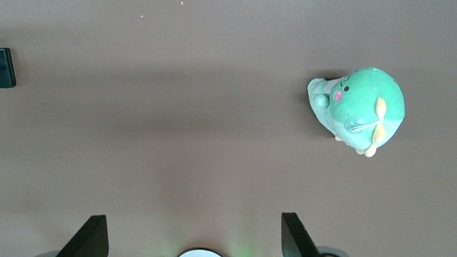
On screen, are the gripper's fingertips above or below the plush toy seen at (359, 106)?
In the image, the gripper's fingertips are below the plush toy seen at (359, 106).
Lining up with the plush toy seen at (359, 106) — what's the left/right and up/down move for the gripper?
You'd go 21.8 centimeters to the right and 3.7 centimeters up.
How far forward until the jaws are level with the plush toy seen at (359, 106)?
25.6 centimeters from the fingertips.
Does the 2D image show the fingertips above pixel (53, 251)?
Yes.
